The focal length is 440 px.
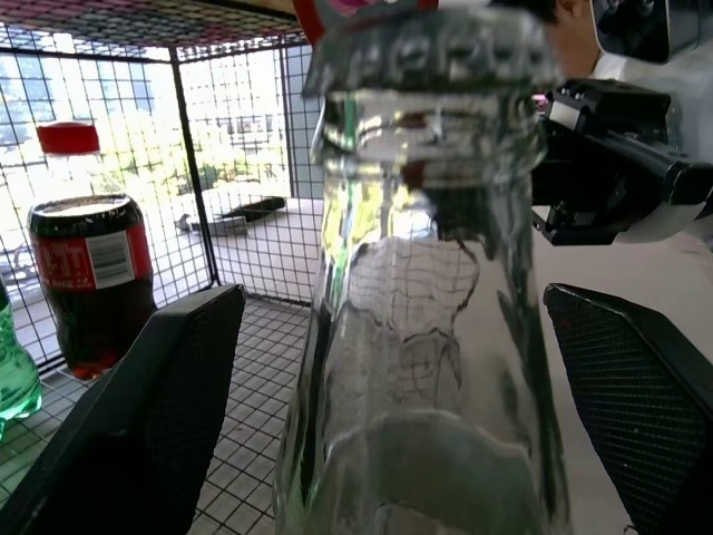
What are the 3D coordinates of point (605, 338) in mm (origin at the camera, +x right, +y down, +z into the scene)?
(45, 13, 79)

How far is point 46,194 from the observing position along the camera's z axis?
9.60 inches

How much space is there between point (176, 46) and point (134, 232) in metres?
0.138

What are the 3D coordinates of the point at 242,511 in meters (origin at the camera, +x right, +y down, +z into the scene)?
(-0.052, 0.110, 0.194)

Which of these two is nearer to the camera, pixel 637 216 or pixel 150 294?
pixel 637 216

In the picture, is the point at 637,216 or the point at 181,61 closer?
the point at 637,216

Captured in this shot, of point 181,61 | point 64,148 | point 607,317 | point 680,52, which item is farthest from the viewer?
point 181,61

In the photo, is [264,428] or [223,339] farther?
[264,428]

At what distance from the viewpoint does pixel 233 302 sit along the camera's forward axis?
0.092 m

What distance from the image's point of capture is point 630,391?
2.74 inches

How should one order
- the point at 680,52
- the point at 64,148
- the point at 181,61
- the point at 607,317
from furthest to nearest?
the point at 181,61 > the point at 64,148 > the point at 680,52 > the point at 607,317

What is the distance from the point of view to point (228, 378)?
87mm

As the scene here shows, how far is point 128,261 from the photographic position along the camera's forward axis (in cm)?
26.6

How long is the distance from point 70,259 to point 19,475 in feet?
0.374

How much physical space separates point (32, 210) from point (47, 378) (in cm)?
11.6

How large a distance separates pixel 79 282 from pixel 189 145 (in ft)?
0.572

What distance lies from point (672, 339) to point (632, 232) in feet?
0.395

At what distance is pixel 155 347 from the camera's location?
0.065 m

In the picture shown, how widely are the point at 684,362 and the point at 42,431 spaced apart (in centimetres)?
30.1

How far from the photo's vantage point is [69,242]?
0.244 meters

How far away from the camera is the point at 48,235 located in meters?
0.241

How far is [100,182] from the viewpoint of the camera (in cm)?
25.6

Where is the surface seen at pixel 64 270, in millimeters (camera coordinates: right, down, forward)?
(-169, 3, 249)
